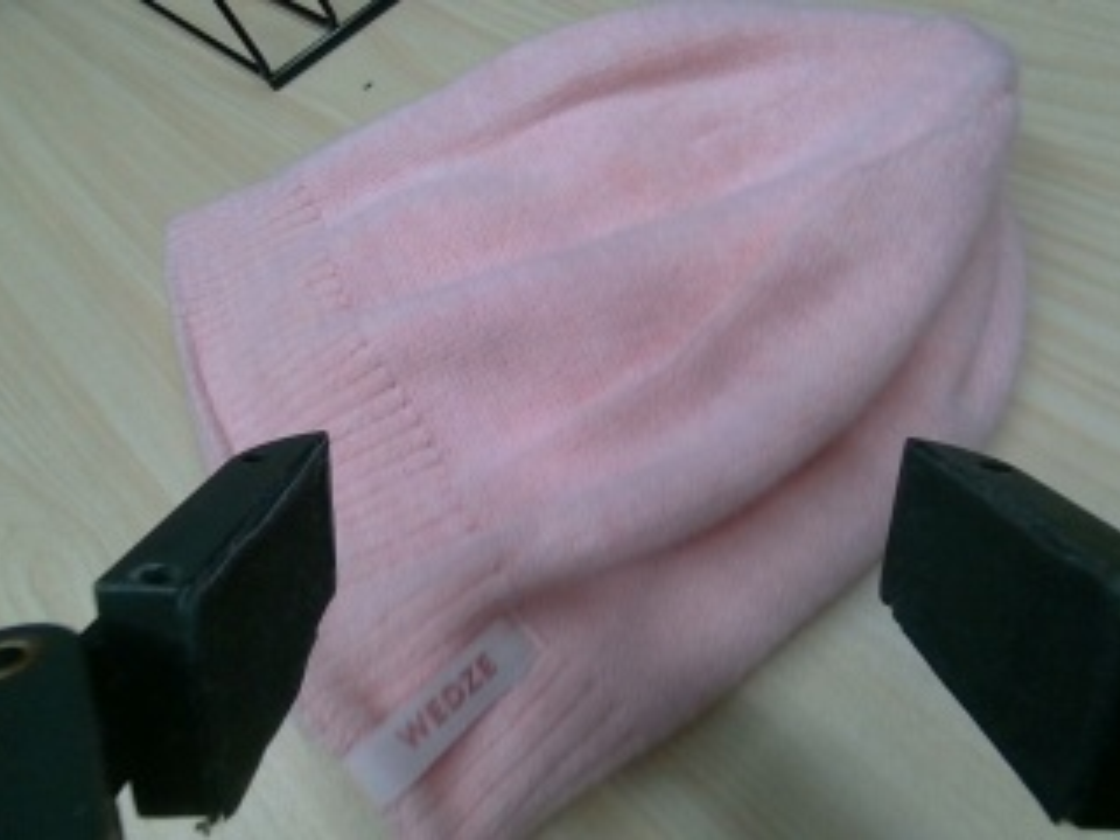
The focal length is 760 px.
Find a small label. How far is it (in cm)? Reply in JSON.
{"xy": [446, 694], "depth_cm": 12.9}
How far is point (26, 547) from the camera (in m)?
0.20
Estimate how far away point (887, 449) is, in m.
0.15
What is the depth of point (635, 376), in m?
0.16
